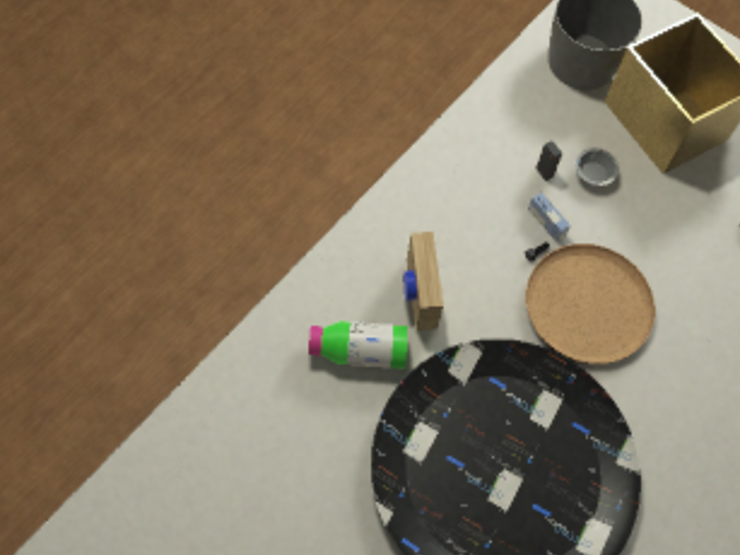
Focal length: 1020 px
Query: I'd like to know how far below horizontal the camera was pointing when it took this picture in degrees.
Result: 65
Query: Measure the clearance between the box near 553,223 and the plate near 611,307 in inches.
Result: 0.5
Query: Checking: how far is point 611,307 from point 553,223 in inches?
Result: 4.4
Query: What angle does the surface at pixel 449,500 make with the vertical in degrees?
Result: 90
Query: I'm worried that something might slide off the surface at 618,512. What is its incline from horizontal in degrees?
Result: 24
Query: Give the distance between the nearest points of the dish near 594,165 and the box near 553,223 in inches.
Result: 2.2
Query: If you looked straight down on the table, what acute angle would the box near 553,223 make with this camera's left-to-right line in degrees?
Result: 55
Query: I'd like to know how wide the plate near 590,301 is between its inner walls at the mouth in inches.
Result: 5.5
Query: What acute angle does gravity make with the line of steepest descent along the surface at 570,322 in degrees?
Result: 90
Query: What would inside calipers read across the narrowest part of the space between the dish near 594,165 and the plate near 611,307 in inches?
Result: 2.9
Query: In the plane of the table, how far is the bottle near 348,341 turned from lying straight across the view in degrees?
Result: 4
